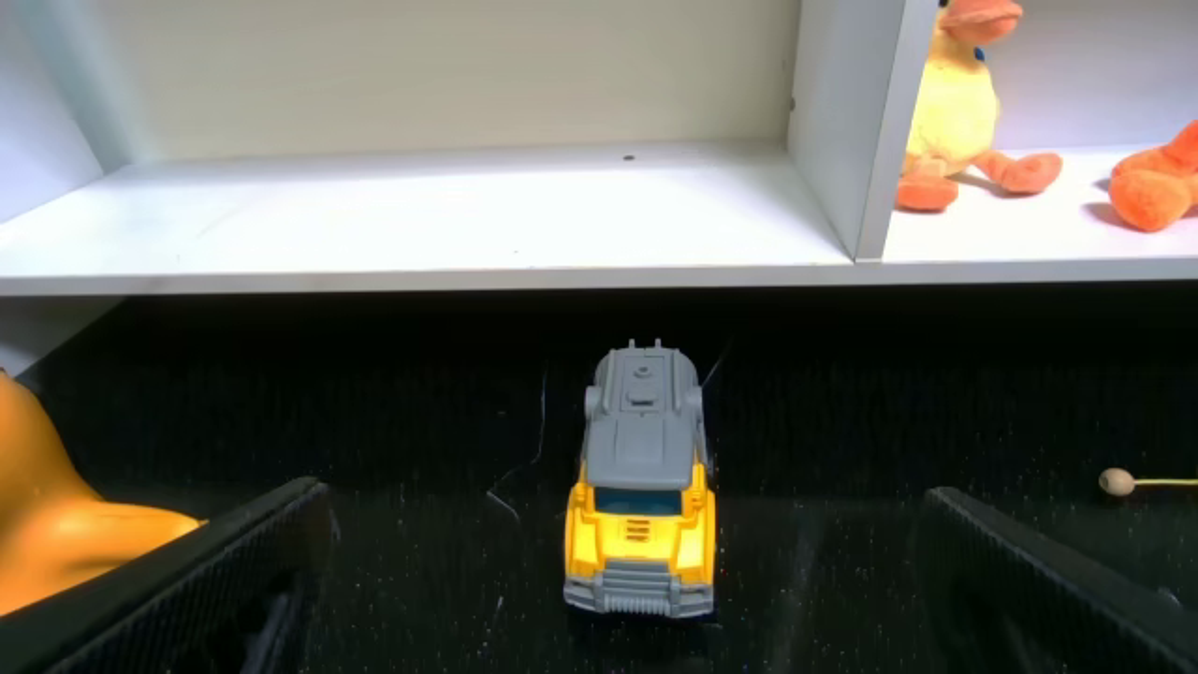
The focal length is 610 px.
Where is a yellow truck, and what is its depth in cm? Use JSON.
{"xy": [642, 498], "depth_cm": 22.9}
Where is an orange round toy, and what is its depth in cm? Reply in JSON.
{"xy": [72, 534], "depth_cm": 19.8}
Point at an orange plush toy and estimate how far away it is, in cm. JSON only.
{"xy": [1154, 178], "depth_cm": 29.6}
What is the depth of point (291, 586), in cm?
8.8
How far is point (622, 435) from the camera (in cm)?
23.7
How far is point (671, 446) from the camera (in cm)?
23.0
